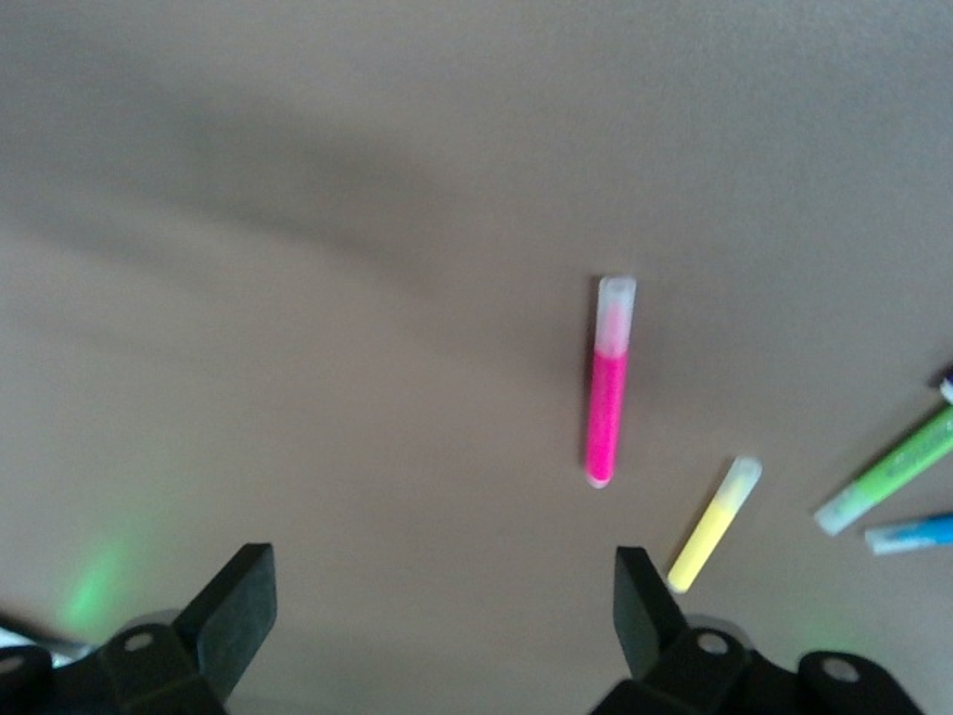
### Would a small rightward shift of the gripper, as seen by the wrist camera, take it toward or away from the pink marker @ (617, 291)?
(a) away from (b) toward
b

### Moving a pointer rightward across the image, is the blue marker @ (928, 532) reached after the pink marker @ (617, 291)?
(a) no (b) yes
b

